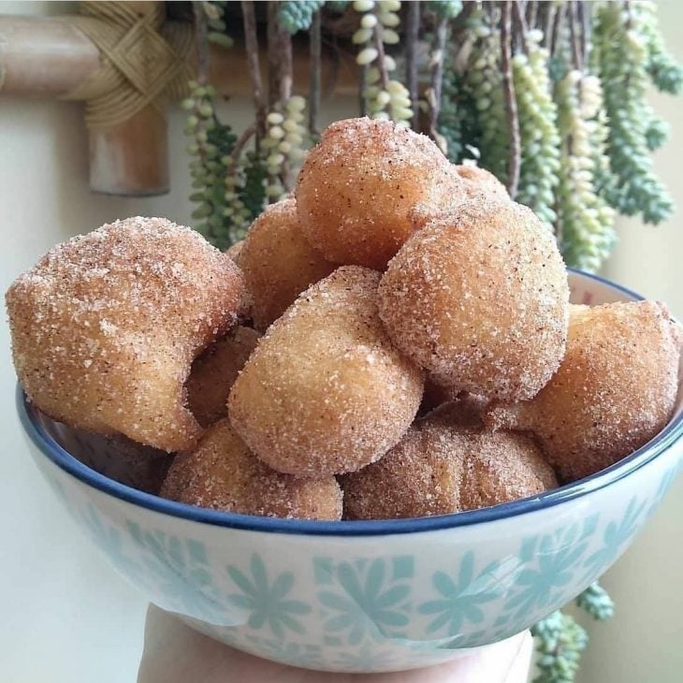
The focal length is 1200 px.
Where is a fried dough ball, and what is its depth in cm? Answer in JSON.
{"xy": [121, 327], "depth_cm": 24.5}
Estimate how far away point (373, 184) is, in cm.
25.4
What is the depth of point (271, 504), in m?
0.24
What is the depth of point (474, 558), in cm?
23.4
